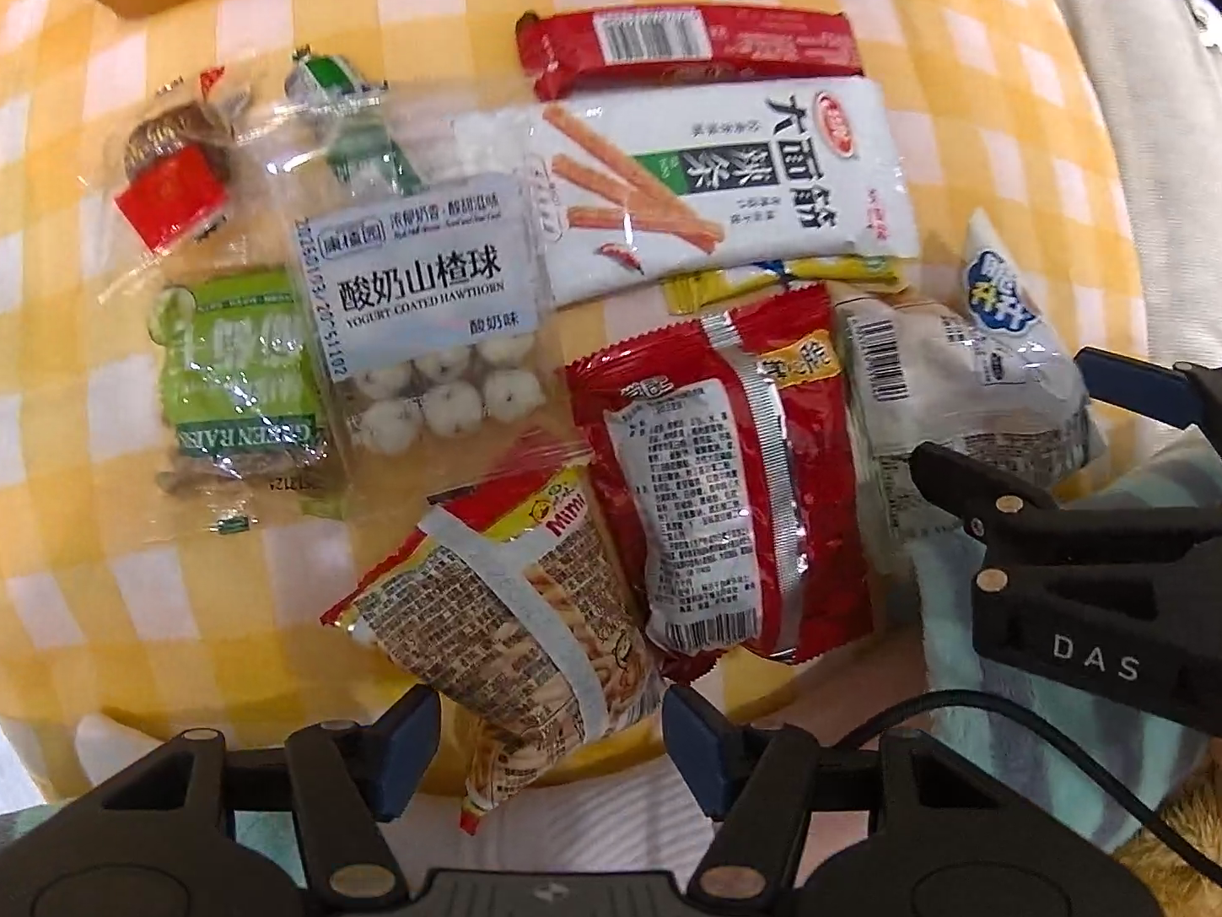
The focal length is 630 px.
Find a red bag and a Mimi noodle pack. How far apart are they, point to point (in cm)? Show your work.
Red bag: at (725, 491), depth: about 17.3 cm
Mimi noodle pack: at (522, 635), depth: about 15.8 cm
Gap in the image plane: about 6.8 cm
Depth gap = 17.3 - 15.8 = 1.5 cm
Total distance = sqrt(gap in the image plane^2 + depth gap^2) = sqrt(6.8^2 + 1.5^2) = 7.0 cm
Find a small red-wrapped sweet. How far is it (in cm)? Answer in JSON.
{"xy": [168, 180], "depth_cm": 12.1}
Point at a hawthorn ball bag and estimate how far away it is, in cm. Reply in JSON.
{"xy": [422, 322], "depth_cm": 14.3}
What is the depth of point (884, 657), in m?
0.210
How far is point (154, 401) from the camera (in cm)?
16.5
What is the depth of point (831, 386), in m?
0.175
